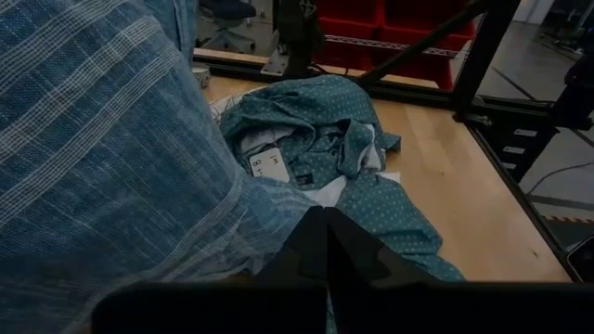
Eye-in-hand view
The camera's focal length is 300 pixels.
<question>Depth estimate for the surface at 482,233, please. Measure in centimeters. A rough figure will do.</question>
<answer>36 cm</answer>
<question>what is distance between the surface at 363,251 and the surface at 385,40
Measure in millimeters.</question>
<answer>2075 mm</answer>
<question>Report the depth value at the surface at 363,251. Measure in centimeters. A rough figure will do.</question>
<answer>7 cm</answer>
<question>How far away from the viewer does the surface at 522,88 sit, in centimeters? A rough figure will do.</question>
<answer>306 cm</answer>
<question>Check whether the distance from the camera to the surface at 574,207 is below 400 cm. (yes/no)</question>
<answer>yes</answer>
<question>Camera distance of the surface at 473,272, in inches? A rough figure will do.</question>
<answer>12 in</answer>
